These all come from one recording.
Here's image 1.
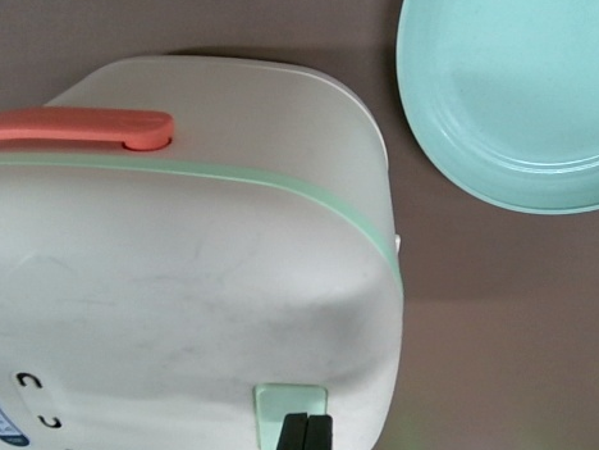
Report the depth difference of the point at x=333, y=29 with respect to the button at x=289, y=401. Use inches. 4.2 inches, approximately.
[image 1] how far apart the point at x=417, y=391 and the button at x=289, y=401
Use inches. approx 12.3 inches
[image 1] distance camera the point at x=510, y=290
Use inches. I'd estimate 14.4 inches.
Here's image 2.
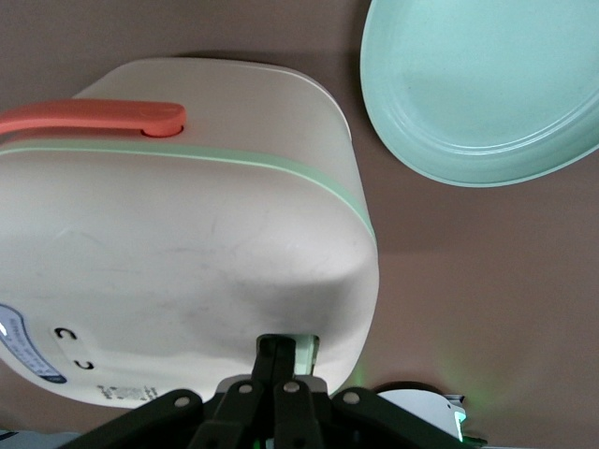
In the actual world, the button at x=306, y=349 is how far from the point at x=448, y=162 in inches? Somewhere around 8.0 inches.
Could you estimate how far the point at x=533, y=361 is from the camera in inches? Roughly 19.4 inches from the viewpoint.
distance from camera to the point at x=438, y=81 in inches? Maybe 10.0 inches.
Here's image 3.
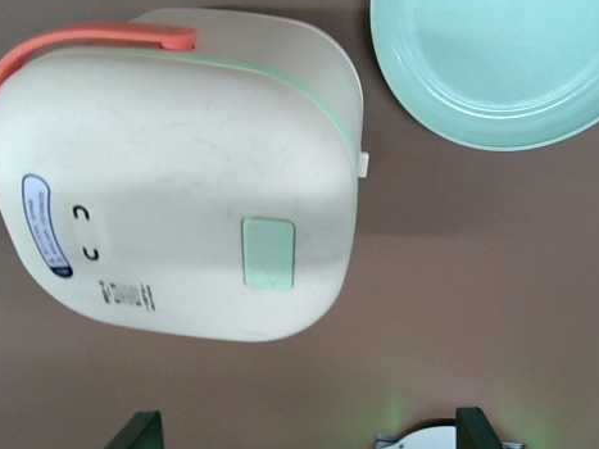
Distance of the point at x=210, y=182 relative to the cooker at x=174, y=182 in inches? That's roughly 0.7 inches.
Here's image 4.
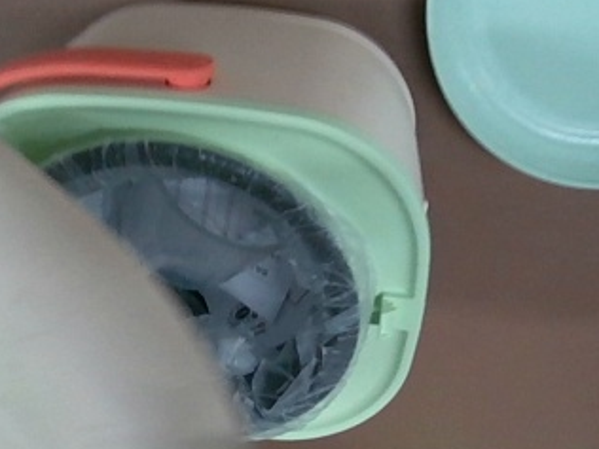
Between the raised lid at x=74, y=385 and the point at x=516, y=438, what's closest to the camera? the raised lid at x=74, y=385
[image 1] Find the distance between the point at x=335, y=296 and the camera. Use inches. The camera is 6.0 inches from the point at x=335, y=296.
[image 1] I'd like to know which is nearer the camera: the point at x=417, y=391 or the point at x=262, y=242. The point at x=262, y=242.
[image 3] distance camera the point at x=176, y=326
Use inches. That's 11.5 inches.
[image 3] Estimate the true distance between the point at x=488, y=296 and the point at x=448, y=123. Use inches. My estimate is 7.7 inches.
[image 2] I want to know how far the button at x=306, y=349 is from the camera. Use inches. 5.9 inches from the camera.
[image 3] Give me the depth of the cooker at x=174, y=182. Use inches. The cooker at x=174, y=182 sits about 9.3 inches away.
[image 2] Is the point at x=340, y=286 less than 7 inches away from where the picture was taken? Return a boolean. True
